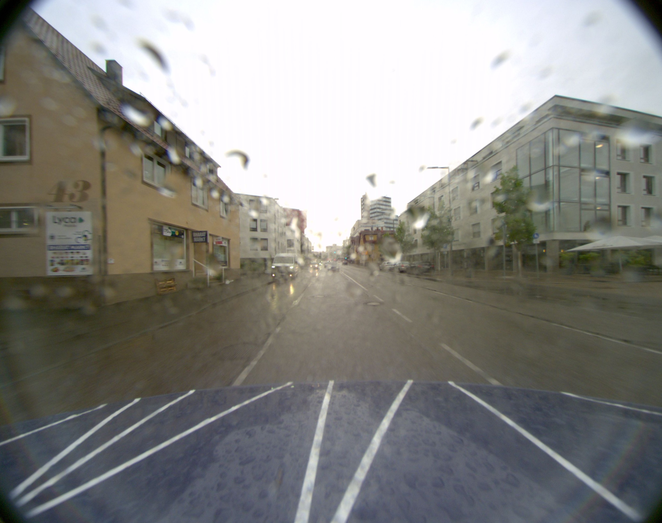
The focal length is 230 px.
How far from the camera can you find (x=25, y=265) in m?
8.03

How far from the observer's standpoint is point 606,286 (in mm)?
13244

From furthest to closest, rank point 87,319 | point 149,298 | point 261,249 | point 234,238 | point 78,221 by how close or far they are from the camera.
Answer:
point 261,249
point 234,238
point 149,298
point 78,221
point 87,319

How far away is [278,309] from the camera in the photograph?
8476 mm

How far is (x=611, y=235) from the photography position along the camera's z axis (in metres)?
20.9

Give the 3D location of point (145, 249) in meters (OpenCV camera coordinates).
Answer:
(-8.18, -0.64, 10.16)

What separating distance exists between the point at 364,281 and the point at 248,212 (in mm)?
22702

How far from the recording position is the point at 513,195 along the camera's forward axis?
17.1 m

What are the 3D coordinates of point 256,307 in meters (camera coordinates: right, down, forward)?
(-2.96, 1.69, 9.02)

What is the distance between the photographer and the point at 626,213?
21680 mm

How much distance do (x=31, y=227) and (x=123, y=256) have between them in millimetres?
2721

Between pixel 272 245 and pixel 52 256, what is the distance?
27281 millimetres

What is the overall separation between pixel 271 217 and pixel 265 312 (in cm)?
2934

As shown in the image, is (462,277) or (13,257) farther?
(462,277)

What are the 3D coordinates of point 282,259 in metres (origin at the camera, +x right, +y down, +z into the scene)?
(-4.80, -0.46, 22.35)

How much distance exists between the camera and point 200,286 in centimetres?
1305

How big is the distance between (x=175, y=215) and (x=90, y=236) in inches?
178

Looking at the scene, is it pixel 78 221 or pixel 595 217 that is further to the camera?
pixel 595 217

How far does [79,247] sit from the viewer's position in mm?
8024

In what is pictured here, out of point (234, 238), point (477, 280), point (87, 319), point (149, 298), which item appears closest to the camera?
point (87, 319)

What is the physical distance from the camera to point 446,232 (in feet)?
105

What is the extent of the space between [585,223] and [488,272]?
30.8 ft
